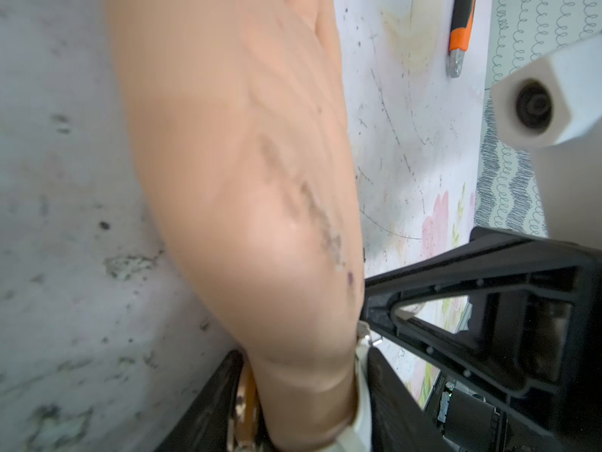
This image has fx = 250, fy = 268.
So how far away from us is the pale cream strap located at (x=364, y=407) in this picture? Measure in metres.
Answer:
~0.074 metres
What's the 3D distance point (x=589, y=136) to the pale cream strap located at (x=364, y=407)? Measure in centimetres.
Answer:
~12.5 centimetres
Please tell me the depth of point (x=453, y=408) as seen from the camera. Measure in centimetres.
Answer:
~33.9 centimetres
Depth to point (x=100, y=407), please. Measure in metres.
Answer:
~0.062 metres
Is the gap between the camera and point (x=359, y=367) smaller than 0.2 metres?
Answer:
yes
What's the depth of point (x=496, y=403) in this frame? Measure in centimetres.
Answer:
~10.2 centimetres
